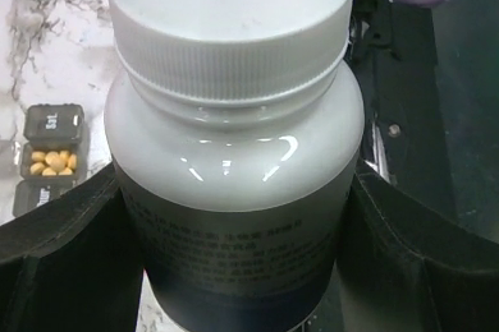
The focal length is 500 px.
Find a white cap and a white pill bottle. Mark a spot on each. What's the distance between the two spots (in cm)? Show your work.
White cap: pixel (230, 8), depth ≈ 7.1 cm
White pill bottle: pixel (233, 110), depth ≈ 7.5 cm
Gap across the image ≈ 1.5 cm
Depth gap = 7.5 − 7.1 = 0.4 cm
Total distance = √(gap across the image² + depth gap²) = √(1.5² + 0.4²) = 1.6 cm
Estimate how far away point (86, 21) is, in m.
0.431
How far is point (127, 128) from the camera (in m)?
0.086
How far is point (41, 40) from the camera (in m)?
0.416
